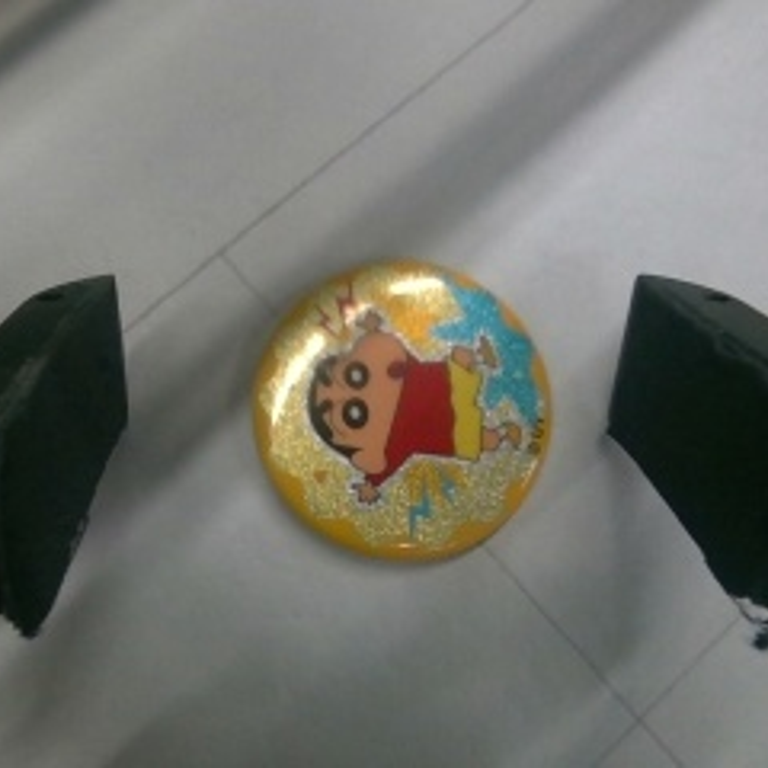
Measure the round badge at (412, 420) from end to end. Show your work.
Real size ≈ 4.2 cm
Edge pixels: (298, 306), (506, 514)
Size in pixels = sqrt((506 - 298)^2 + (514 - 306)^2) = 294 px
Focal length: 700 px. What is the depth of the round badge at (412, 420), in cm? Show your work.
Distance from the camera = focal length * real size / size in pixels = 700 * 4.2 / 294 = 10.0 cm
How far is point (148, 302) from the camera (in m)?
0.107
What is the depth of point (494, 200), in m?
0.110
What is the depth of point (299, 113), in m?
0.112
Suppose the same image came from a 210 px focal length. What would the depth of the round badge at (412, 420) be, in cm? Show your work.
Distance from the camera = focal length * real size / size in pixels = 210 * 4.2 / 294 = 3.0 cm
